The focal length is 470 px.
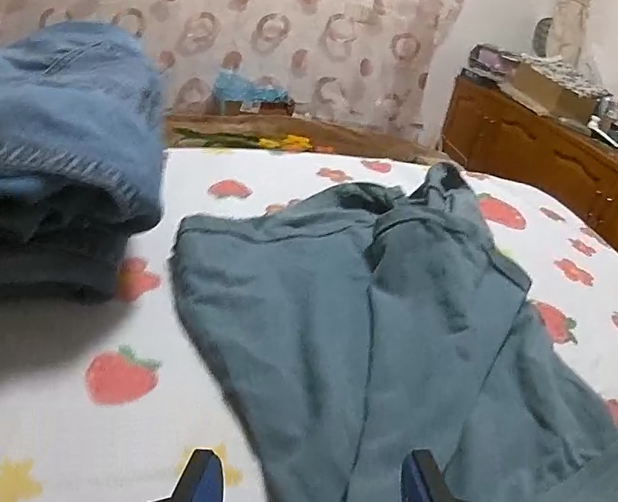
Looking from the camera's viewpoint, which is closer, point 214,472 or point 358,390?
point 214,472

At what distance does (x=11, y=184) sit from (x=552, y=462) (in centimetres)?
26.2

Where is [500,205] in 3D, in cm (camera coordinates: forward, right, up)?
(48.1, 20.5, 5.6)

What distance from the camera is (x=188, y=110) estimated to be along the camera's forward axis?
203.1 centimetres

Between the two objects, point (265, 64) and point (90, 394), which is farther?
point (265, 64)

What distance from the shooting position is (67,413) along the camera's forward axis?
17.0 cm

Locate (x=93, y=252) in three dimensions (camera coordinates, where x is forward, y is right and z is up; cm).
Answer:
(22.3, -10.9, 0.3)

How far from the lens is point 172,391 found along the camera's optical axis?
0.19m

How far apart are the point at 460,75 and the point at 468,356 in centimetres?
226.6

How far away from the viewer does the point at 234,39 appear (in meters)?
1.93

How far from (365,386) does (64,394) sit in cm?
13.6

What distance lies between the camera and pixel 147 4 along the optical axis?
1745mm

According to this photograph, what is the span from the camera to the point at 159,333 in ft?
0.73

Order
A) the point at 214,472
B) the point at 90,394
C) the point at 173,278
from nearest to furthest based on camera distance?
the point at 214,472 < the point at 90,394 < the point at 173,278

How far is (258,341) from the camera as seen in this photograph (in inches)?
8.65

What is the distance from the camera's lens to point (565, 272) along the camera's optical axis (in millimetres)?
376

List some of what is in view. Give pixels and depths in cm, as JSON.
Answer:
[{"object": "cluttered wooden dresser", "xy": [591, 172], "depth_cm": 146.2}, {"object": "strawberry-print bed sheet", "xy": [19, 416], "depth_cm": 16.2}]

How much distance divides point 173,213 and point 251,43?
186.7 centimetres
